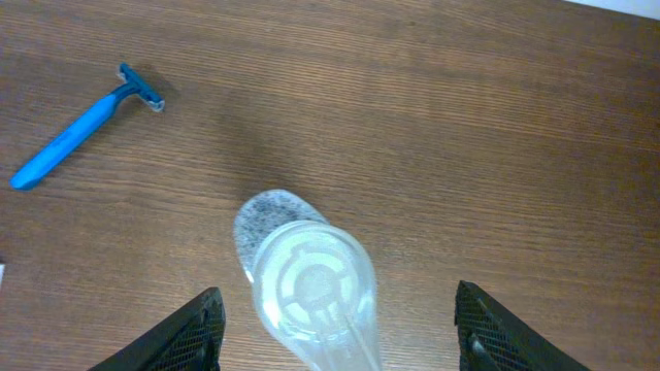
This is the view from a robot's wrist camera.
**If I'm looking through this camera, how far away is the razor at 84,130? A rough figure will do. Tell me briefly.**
The razor at 84,130 appears at a camera distance of 235 mm.

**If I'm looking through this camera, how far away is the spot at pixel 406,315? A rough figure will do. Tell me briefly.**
The spot at pixel 406,315 appears at a camera distance of 258 mm.

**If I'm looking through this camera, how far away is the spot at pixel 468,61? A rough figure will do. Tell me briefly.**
The spot at pixel 468,61 appears at a camera distance of 302 mm.

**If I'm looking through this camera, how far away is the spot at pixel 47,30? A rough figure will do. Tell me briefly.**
The spot at pixel 47,30 appears at a camera distance of 256 mm.

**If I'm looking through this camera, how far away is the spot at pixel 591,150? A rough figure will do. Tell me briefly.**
The spot at pixel 591,150 appears at a camera distance of 305 mm.

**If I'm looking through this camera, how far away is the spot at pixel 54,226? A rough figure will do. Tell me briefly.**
The spot at pixel 54,226 appears at a camera distance of 235 mm.

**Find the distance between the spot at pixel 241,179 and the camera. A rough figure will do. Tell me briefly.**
Relative to the camera, the spot at pixel 241,179 sits at a depth of 257 mm.

